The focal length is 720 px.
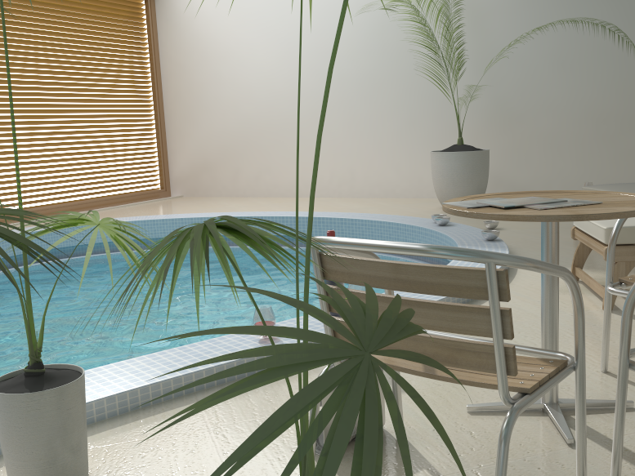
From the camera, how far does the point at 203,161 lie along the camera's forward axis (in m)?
10.8

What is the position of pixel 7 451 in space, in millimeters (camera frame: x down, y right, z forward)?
(582, -843, 2019)

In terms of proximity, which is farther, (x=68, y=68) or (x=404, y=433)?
(x=68, y=68)

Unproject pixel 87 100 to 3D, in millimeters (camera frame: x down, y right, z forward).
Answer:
(-1861, -3118, 10010)

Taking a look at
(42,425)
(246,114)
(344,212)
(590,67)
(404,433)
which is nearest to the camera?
(404,433)

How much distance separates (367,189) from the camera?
31.7ft

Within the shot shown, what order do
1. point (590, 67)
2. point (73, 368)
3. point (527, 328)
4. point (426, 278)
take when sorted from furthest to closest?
point (590, 67), point (527, 328), point (73, 368), point (426, 278)

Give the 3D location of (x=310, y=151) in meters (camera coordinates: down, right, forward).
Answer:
(-1.19, -0.09, 9.97)

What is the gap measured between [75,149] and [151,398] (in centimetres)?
783

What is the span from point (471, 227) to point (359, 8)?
171 inches

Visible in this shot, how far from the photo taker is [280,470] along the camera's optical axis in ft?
6.99

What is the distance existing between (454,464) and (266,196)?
334 inches

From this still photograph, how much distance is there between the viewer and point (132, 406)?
2.66m

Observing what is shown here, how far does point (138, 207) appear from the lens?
386 inches

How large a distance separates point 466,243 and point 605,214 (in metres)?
3.35

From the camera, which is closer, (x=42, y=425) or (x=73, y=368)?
(x=42, y=425)

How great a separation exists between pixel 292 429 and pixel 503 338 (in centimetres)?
106

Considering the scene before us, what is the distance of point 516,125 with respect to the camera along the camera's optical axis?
8609 mm

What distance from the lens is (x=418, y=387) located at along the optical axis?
8.94ft

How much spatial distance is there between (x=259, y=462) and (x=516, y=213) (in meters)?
1.07

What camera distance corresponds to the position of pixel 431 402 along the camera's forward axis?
2.58 meters

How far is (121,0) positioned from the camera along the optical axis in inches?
413

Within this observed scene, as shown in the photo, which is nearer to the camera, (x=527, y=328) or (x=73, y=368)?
(x=73, y=368)
